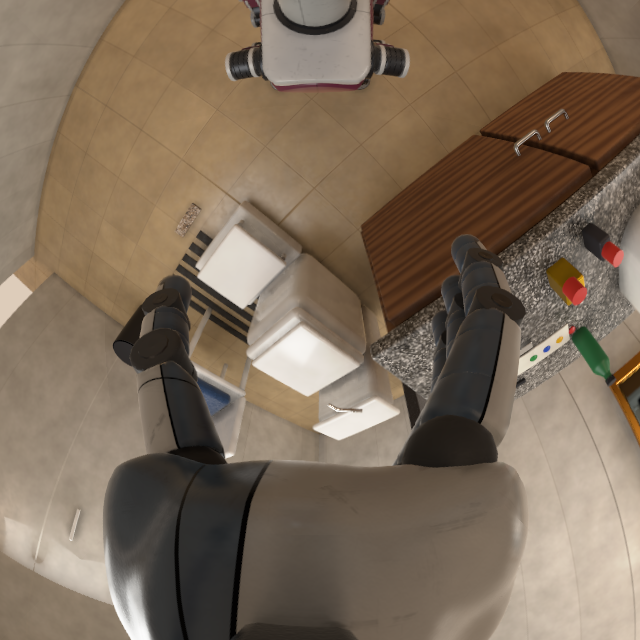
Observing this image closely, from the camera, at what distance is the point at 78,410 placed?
118.1 centimetres

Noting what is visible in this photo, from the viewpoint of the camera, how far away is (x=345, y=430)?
3.989 ft

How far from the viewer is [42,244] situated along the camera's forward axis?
49.24 inches

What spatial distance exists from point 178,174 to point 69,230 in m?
0.992

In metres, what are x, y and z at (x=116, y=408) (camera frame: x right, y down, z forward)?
(-1.351, 0.587, 1.404)

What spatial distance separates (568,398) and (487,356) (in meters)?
1.870

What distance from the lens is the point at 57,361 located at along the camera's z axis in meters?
1.203

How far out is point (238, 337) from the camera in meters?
1.778

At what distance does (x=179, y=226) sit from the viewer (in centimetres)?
126.4

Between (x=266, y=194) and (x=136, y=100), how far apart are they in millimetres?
878

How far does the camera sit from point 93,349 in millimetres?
1468

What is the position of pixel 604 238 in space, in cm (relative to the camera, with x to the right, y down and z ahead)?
(57.6, -16.5, 32.1)

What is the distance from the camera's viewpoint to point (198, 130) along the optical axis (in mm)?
963

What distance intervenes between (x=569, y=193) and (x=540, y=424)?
142.1 centimetres

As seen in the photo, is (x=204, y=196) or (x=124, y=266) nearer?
(x=204, y=196)

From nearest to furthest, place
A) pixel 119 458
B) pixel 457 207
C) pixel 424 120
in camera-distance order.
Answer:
1. pixel 457 207
2. pixel 424 120
3. pixel 119 458

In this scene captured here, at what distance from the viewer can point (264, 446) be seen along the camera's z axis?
7.011 ft

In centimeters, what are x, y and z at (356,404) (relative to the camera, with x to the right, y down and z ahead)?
(15.3, 35.4, 110.4)

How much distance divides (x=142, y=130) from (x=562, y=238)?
1663mm

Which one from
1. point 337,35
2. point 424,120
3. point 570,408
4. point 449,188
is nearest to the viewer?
point 337,35

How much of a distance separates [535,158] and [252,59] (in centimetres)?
82.7

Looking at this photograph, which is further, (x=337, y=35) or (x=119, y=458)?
(x=119, y=458)

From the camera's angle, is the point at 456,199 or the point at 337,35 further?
the point at 456,199
